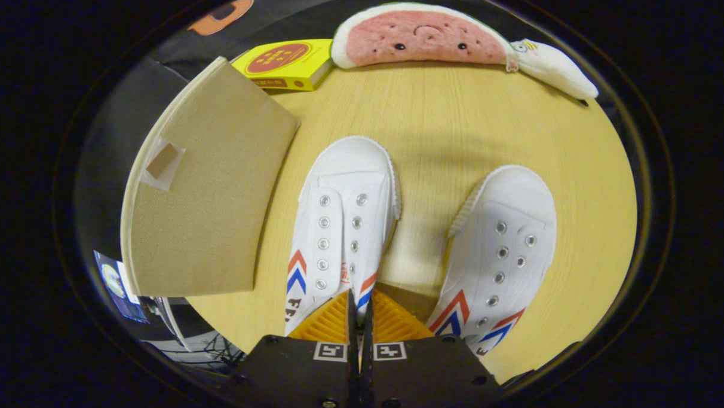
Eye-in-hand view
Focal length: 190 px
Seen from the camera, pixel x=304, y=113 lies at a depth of 24 centimetres.
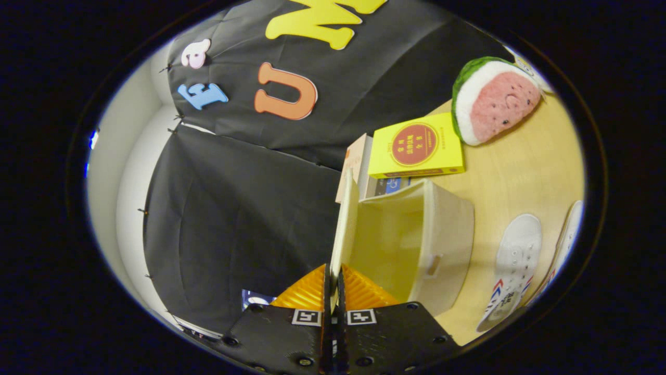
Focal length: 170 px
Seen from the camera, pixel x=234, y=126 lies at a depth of 81 centimetres.
